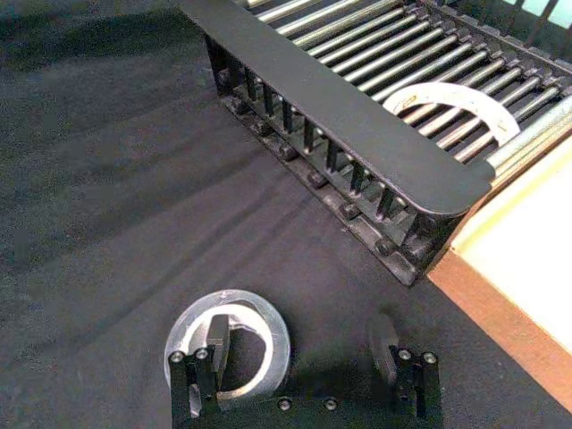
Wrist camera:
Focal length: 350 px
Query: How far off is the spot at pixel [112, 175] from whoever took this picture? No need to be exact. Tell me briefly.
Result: 0.26 meters from the camera.
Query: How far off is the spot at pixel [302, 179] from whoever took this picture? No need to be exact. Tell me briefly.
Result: 0.25 meters from the camera.
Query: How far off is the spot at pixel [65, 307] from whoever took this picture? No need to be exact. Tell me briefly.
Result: 0.21 meters from the camera.
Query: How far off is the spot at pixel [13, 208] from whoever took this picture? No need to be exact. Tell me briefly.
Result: 0.25 meters from the camera.
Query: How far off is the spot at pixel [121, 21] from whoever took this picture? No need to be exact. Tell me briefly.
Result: 0.38 meters from the camera.
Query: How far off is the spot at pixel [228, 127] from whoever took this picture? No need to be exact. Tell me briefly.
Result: 0.28 meters from the camera.
